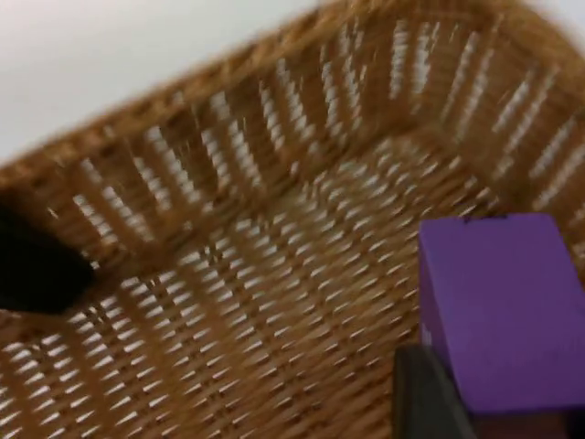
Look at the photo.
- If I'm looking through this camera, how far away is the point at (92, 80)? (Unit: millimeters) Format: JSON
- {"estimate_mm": 454}
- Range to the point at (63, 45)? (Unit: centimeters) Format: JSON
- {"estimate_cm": 46.8}
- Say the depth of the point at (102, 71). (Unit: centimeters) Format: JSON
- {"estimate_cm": 45.7}
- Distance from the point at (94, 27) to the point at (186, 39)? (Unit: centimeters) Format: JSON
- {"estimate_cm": 8.0}
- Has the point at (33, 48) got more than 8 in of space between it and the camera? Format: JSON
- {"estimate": true}
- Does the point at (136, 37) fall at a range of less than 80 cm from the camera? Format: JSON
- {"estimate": true}
